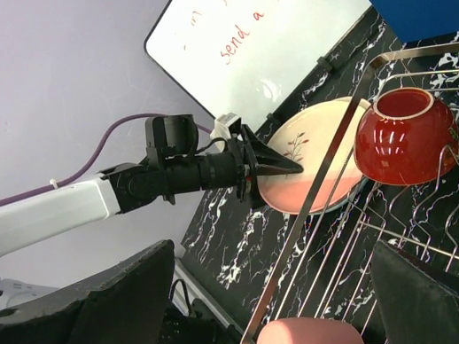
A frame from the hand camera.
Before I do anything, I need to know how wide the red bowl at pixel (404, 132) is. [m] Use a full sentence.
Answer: The true width of the red bowl at pixel (404, 132) is 0.10 meters.
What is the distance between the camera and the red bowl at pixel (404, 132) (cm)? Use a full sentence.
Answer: From where the picture was taken, the red bowl at pixel (404, 132) is about 34 centimeters away.
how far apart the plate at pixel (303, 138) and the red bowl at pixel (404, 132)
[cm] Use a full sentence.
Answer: A straight line from the plate at pixel (303, 138) to the red bowl at pixel (404, 132) would be 28 centimeters long.
